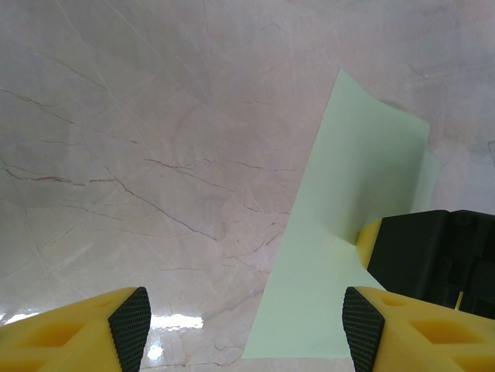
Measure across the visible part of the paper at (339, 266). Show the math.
Physical size: about 19.7 cm
Opposite edges: (309, 356), (393, 108)
Size in pixels = sqrt((393 - 309)^2 + (356 - 108)^2) = 262 px
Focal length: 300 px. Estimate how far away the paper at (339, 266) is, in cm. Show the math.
Depth = focal length * physical size / size in pixels = 300 * 19.7 / 262 = 22.6 cm
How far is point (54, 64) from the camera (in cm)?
10.8
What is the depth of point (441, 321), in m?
0.07
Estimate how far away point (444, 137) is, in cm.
29.3
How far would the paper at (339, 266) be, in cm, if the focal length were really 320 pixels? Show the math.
Depth = focal length * physical size / size in pixels = 320 * 19.7 / 262 = 24.1 cm
